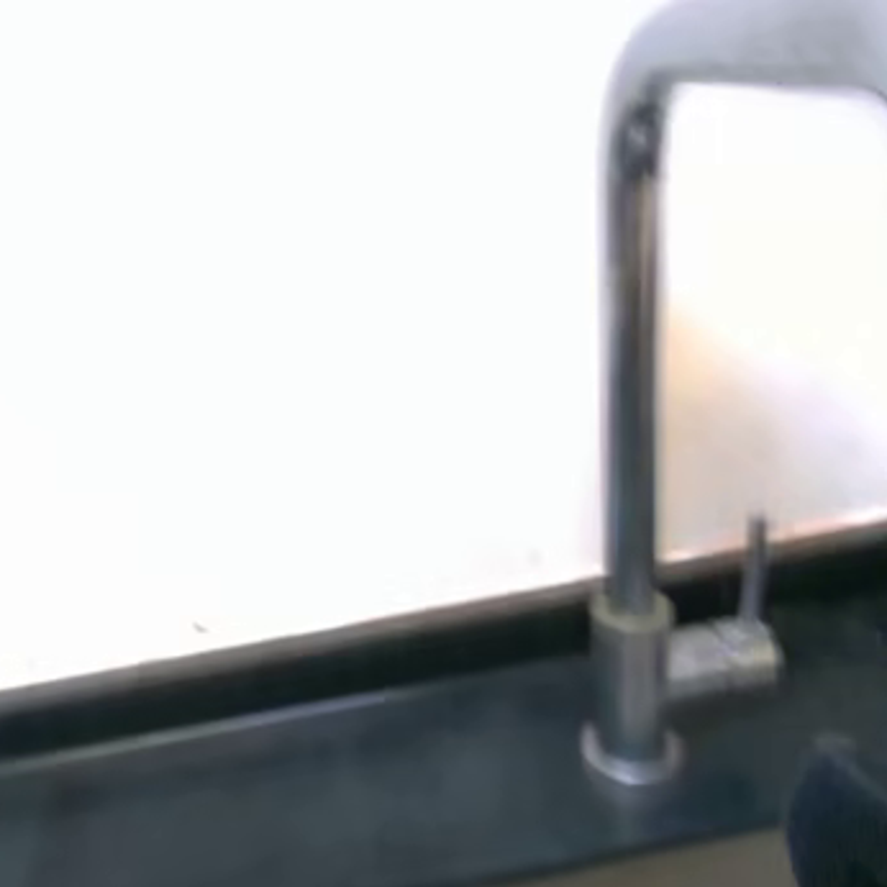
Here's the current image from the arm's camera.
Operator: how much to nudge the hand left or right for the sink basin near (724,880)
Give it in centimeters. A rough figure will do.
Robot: right by 16cm
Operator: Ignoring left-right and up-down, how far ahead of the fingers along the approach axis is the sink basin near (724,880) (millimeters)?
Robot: 186mm
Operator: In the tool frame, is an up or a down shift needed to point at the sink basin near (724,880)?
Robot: down
